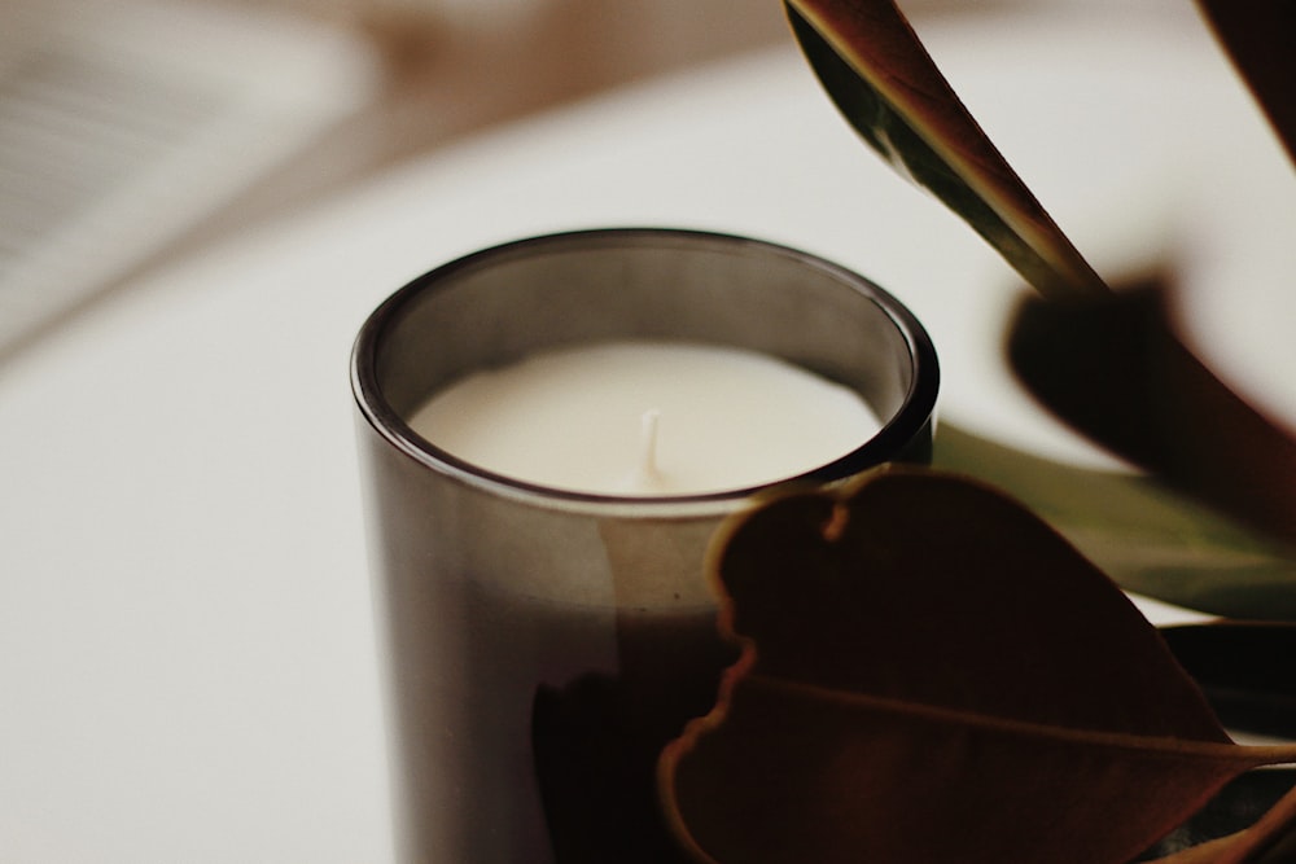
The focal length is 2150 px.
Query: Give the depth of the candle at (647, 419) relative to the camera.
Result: That's 0.279m.
